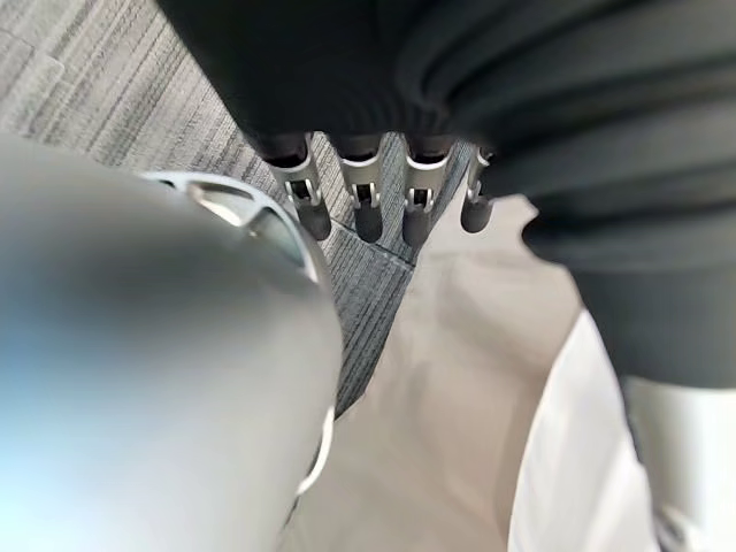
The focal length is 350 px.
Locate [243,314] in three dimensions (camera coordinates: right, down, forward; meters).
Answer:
(-0.038, 0.008, 0.098)

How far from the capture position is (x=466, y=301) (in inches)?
9.71

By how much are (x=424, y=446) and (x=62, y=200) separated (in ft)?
0.697

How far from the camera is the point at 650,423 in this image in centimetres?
6.8

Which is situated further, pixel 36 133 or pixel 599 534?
pixel 36 133

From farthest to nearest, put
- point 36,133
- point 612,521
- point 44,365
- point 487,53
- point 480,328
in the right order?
point 36,133 > point 480,328 > point 612,521 > point 44,365 > point 487,53

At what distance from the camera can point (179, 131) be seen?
444mm

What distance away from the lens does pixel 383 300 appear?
1.682 ft

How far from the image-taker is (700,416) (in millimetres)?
62

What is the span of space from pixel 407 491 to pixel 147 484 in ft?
0.597

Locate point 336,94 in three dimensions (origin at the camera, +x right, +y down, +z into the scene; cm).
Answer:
(-0.8, -3.7, 6.8)

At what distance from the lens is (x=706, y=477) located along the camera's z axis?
6.7cm

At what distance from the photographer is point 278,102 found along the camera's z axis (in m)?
0.072

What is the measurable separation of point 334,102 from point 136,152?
47.9cm

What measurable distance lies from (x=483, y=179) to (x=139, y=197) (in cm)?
9.4

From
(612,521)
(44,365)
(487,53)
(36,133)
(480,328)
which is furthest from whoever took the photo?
(36,133)

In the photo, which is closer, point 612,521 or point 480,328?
point 612,521

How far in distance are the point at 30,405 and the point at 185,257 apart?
46 mm

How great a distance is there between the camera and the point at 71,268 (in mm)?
79

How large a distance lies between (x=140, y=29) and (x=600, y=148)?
1.909ft

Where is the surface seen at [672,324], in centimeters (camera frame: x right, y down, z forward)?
(4.5, 0.6, 5.4)

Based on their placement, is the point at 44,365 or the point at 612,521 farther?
the point at 612,521

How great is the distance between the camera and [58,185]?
0.088m
